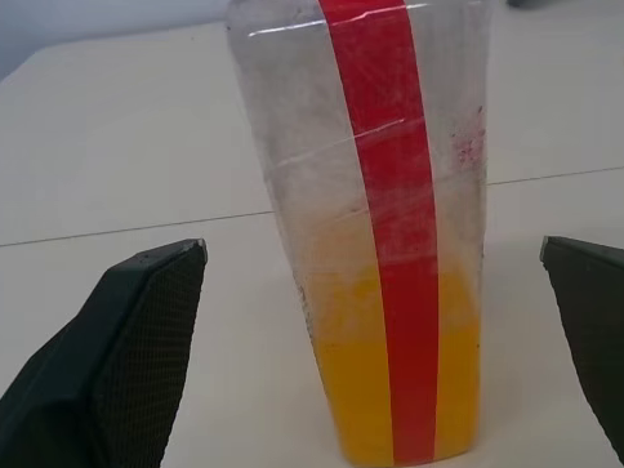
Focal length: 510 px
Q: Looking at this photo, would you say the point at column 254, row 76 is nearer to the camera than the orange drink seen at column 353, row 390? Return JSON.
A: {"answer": true}
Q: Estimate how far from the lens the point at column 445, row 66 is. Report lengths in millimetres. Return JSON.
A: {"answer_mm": 83}
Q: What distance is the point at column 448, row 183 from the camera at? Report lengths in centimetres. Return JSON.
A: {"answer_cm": 9.5}
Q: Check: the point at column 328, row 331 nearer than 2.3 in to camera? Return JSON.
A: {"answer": false}
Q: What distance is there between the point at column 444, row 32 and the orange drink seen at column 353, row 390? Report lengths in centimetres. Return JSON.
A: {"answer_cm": 8.8}
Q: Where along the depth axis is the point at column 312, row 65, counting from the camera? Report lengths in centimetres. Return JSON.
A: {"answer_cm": 8.4}
